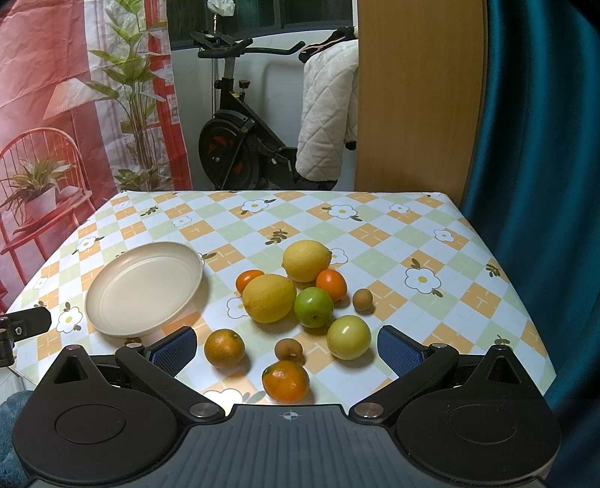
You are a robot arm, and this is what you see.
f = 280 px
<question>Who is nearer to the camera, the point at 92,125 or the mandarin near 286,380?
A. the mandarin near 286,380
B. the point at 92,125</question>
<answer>A</answer>
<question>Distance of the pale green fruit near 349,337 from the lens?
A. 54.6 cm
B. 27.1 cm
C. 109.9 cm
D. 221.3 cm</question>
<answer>B</answer>
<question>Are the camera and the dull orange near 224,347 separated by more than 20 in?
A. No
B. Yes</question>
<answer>A</answer>
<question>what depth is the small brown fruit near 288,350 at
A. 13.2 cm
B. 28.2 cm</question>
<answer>B</answer>
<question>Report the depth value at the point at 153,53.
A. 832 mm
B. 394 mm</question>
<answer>A</answer>
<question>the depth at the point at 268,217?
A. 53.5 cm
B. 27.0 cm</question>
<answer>A</answer>
